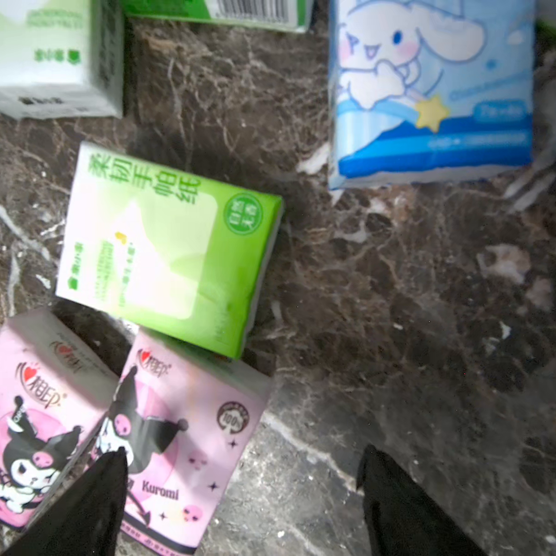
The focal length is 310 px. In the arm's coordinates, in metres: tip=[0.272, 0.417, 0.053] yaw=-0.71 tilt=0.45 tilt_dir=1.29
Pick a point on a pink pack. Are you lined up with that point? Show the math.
Pink pack: at (184, 432)
Where the gripper would land: (247, 444)
Offset right in the image ≈ -0.022 m
Offset up in the image ≈ 0.002 m
Image right, in the arm's axes = (cos(yaw), sin(yaw)) = (cos(-0.71), sin(-0.71)) = (0.758, -0.652)
Image up, in the arm's axes = (-sin(yaw), cos(yaw)) = (0.652, 0.758)
Move = offset right × image right + offset up × image up = -0.022 × (0.758, -0.652) + 0.002 × (0.652, 0.758) = (-0.015, 0.016) m
Goal = tip + move = (0.272, 0.417) + (-0.015, 0.016) = (0.257, 0.433) m
Length of the move = √((-0.015)² + 0.016²) = 0.022 m
Lined up (within 0.02 m)? 0.022 ≥ 0.02, so no
